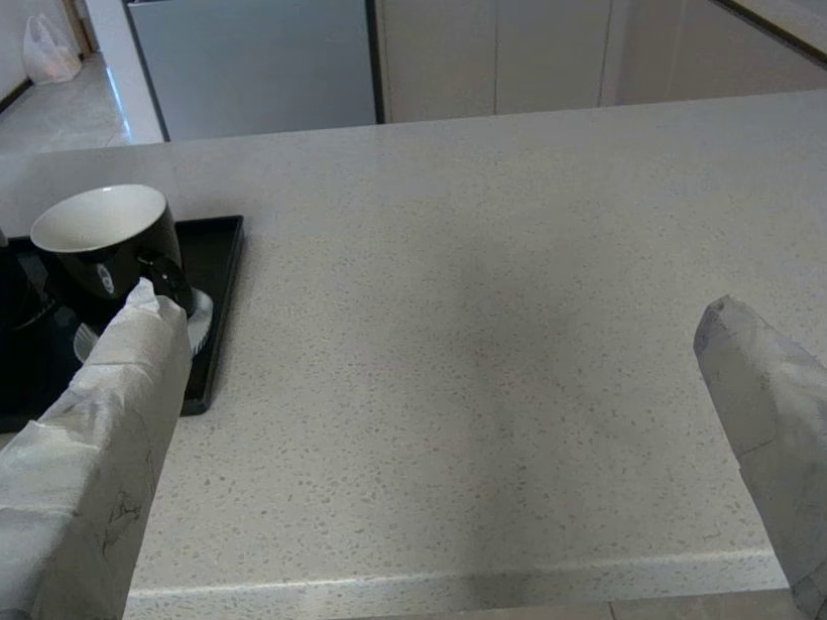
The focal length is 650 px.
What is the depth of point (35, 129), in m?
3.208
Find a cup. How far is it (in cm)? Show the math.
Location: (122, 255)
Edge pixels: (49, 277), (176, 243)
Apparent size = sqrt((176 - 49)**2 + (277 - 243)**2) = 131 px
Actual size ~ 8.1 cm
Depth = focal length * actual size / apparent size = 650 * 8.1 / 131 = 40.2 cm
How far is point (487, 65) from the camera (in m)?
1.905
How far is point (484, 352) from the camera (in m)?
0.449
